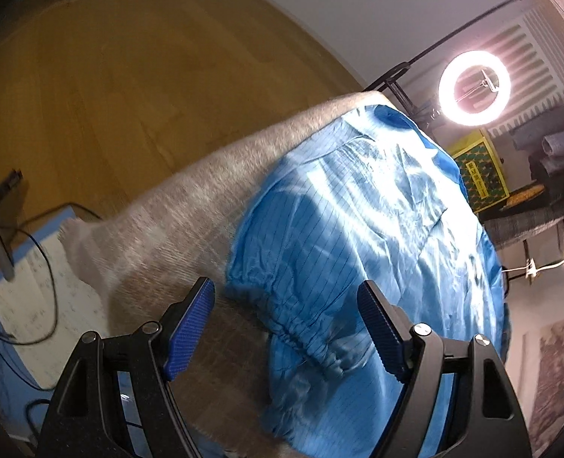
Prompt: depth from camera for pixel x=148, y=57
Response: 50.6 cm

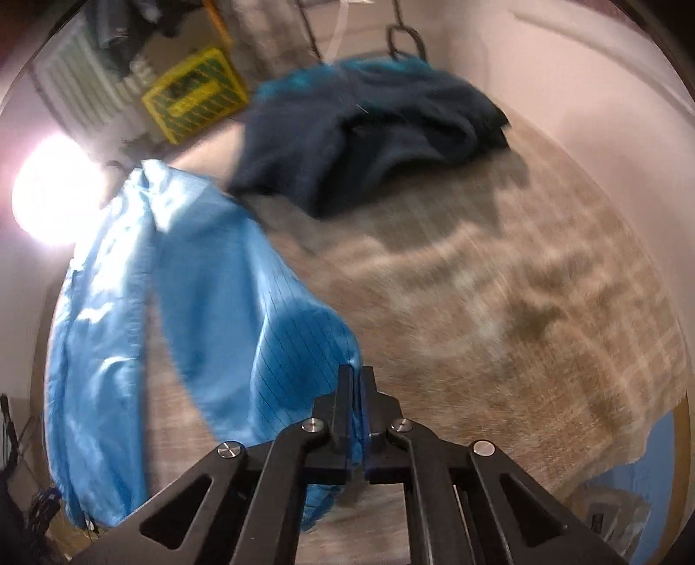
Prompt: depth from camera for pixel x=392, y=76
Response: 23.7 cm

